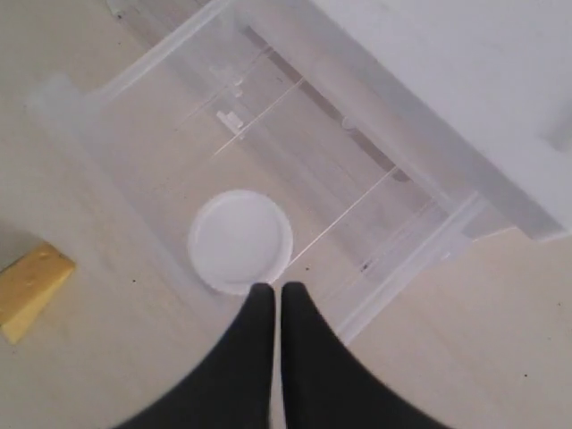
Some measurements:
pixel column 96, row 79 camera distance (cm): 41.1
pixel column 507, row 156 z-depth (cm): 14.7
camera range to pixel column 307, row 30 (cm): 17.5
